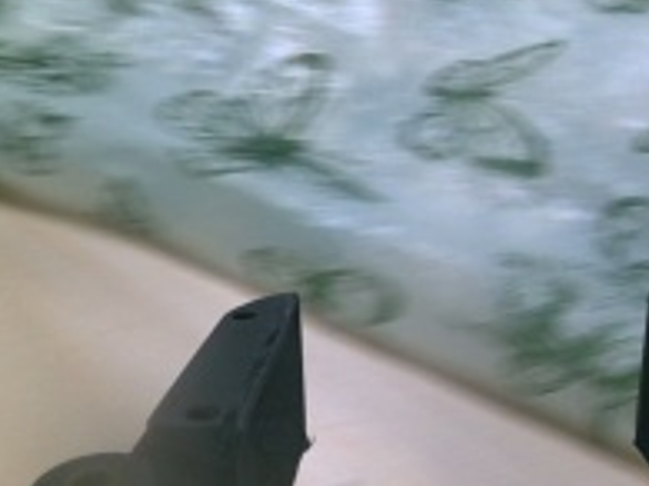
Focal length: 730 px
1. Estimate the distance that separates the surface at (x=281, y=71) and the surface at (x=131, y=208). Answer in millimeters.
67 millimetres or so.
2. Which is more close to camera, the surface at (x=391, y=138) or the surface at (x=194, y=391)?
the surface at (x=194, y=391)
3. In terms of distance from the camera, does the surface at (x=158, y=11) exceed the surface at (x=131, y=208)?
yes
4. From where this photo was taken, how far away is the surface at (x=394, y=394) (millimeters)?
167 millimetres, roughly.
